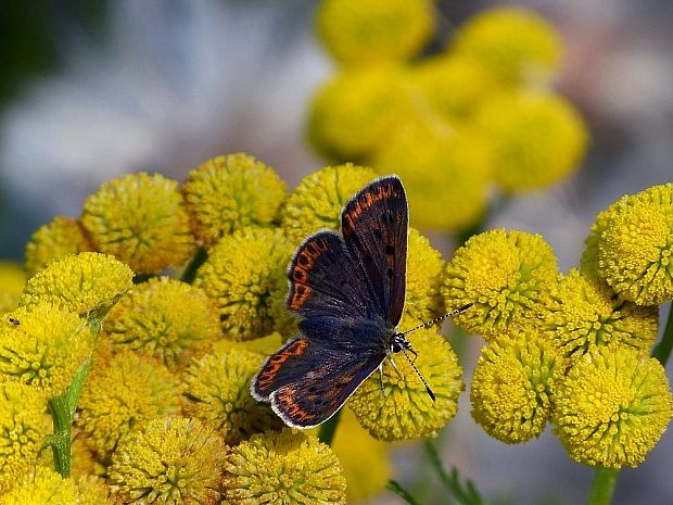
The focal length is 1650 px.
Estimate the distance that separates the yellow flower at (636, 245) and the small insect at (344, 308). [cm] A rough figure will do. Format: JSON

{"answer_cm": 3}

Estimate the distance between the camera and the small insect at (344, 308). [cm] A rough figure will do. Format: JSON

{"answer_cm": 15}

